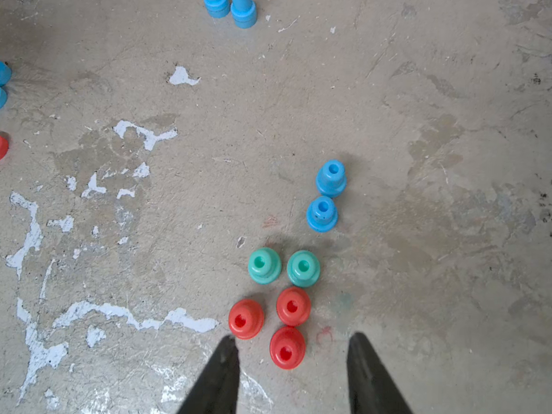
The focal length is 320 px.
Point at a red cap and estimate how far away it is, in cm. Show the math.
Pixel: (247, 314)
Edges: (233, 306), (258, 331)
Span in pixels = √((258 - 233)² + (331 - 306)²) = 35 px
Real span ≈ 2.5 cm
Distance from the camera = focal length × real span / span in pixels = 320 × 2.5 / 35 = 22.9 cm
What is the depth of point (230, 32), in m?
0.337
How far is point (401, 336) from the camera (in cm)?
23.9
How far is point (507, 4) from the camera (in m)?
0.341
